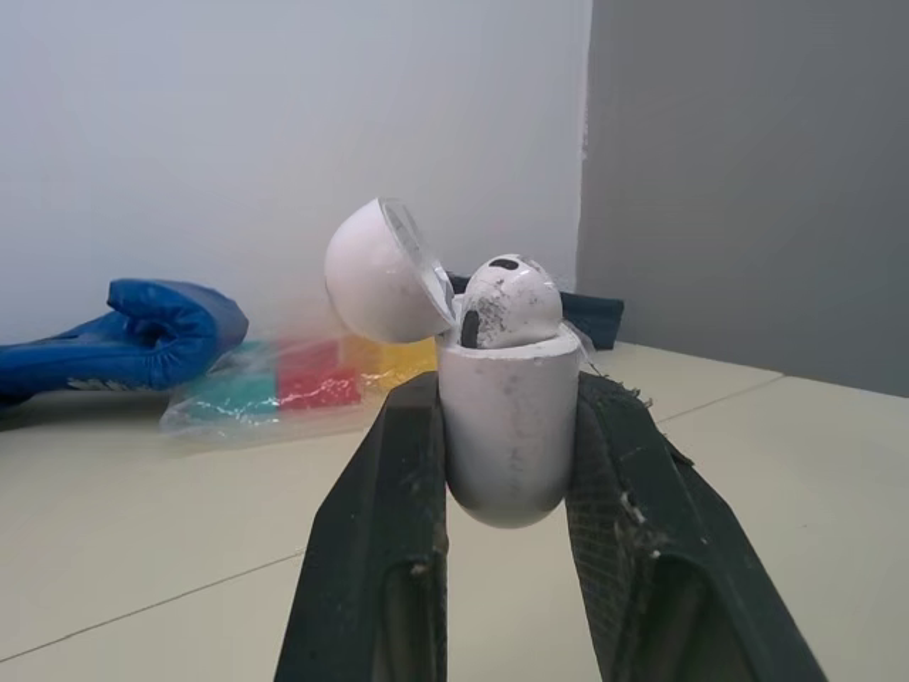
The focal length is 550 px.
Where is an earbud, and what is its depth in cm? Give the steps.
Position in the image: (513, 301)
Opposite edges: (463, 301), (560, 301)
Size in the image = 560 - 463 = 97 px
Physical size ≈ 1.4 cm
Depth = focal length * physical size / size in the image = 550 * 1.4 / 97 = 7.9 cm
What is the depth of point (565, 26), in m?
0.89
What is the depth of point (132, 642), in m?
0.19
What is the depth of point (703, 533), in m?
0.06
